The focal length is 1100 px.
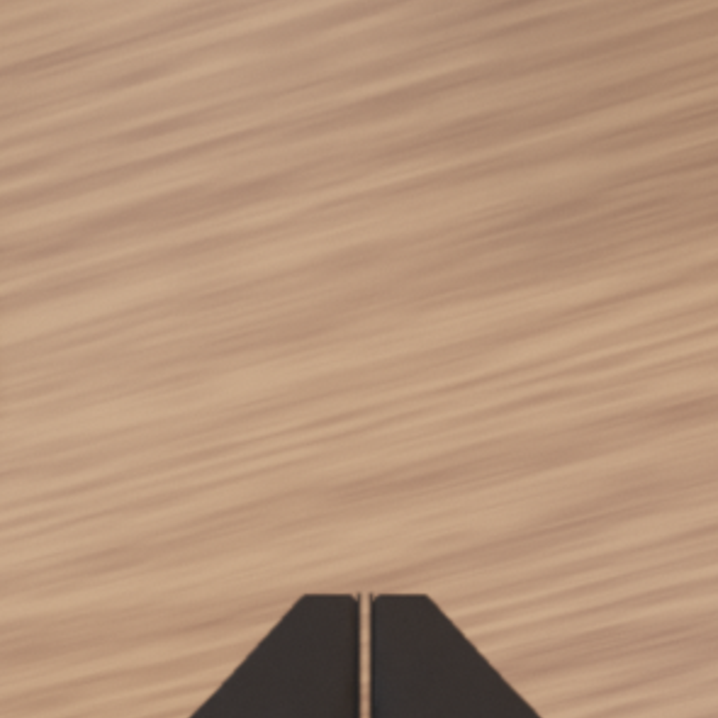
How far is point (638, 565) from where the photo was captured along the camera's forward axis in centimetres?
19.4

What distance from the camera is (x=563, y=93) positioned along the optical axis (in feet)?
0.515

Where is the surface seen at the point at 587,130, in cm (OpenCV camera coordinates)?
(3.4, -3.4, 15.9)

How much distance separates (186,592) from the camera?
19.5cm

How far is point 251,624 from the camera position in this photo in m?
0.198

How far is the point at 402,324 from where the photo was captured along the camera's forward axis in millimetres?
173

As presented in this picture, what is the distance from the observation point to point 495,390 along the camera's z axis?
179 mm

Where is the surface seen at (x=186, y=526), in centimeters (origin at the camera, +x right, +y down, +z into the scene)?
(-2.9, 2.8, 18.9)

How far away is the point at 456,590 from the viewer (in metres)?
0.196

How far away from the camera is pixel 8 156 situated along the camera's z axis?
159 millimetres

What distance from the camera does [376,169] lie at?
161 millimetres
